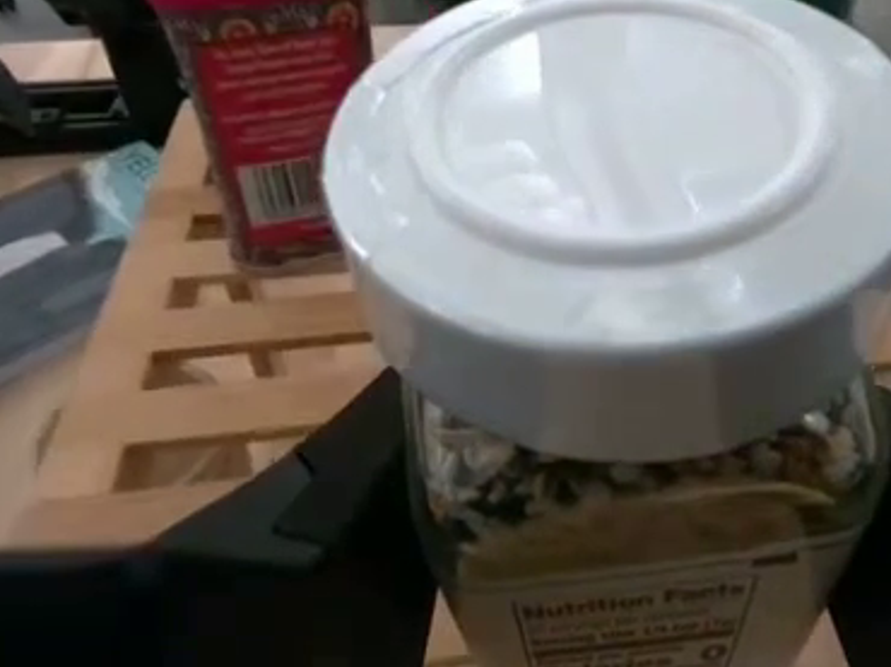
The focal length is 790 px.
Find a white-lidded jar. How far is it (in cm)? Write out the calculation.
Location: (627, 152)
Edges: (374, 332), (877, 332)
Size in pixels = 877 - 374 = 503 px
Real size ≈ 3.9 cm
Depth = focal length * real size / size in pixels = 790 * 3.9 / 503 = 6.1 cm
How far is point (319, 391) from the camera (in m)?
0.18
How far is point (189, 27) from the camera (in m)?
0.17
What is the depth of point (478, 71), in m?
0.07
